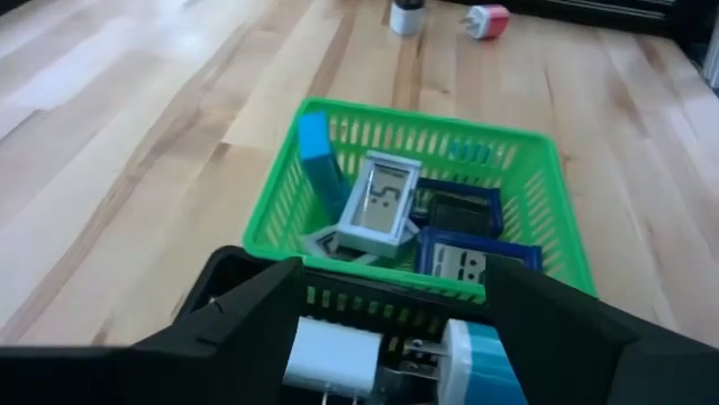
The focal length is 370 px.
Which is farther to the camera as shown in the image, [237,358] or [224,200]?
[224,200]

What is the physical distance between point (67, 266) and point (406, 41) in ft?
1.158

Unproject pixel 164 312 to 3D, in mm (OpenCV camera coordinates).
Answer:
(-103, 55, 189)

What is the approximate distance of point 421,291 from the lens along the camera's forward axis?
151mm

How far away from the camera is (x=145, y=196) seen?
234 mm

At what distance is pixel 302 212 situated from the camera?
21.4 cm

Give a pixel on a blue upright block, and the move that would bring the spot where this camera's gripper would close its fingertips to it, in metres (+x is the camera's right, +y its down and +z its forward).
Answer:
[317,146], offset (-0.033, -0.049, 0.075)

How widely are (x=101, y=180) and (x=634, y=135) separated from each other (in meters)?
0.424

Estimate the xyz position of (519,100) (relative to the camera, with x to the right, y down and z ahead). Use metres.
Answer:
(0.146, -0.098, 0.338)

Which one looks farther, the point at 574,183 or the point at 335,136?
the point at 574,183

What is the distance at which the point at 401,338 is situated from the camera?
166 mm

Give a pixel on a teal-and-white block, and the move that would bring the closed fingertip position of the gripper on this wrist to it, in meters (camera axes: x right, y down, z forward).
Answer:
(478,360), offset (0.030, 0.035, 0.016)

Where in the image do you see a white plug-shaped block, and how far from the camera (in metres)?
(331, 354), 0.145 metres

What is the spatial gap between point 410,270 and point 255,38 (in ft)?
0.963

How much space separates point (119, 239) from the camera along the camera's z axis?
213 millimetres

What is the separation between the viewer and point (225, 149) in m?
0.266

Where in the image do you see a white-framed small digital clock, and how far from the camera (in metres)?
(380,205), 0.205 metres

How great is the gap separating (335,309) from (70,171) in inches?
8.30

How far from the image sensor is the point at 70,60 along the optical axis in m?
0.317

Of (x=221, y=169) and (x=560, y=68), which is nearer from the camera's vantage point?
(x=221, y=169)

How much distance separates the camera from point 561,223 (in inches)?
7.03
